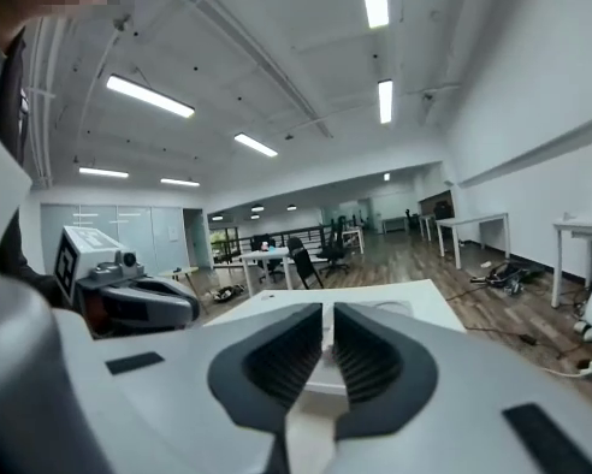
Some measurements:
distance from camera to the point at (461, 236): 3.38 metres.
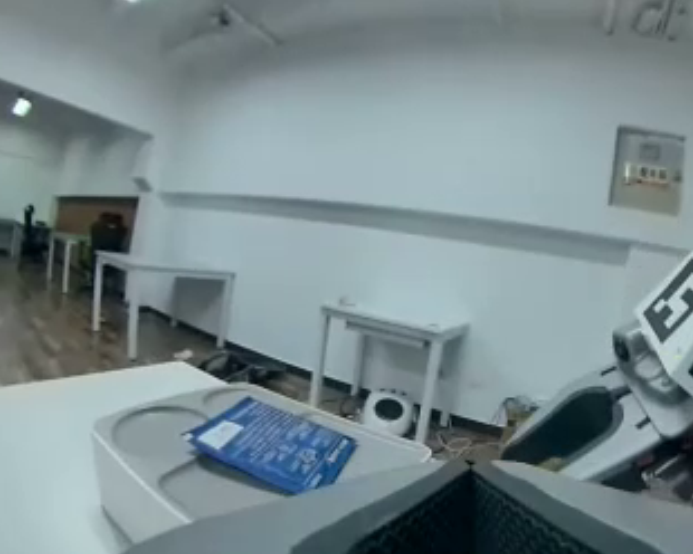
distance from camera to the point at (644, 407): 0.13 metres.
